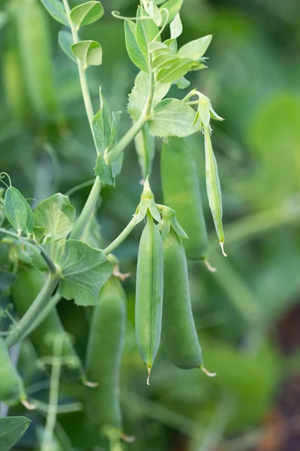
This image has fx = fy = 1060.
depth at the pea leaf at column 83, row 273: 49.5 centimetres
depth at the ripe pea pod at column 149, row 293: 46.9 centimetres
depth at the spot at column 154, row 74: 47.1 centimetres
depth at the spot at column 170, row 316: 49.8 centimetres
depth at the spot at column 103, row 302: 53.0 centimetres
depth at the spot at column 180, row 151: 52.1 centimetres
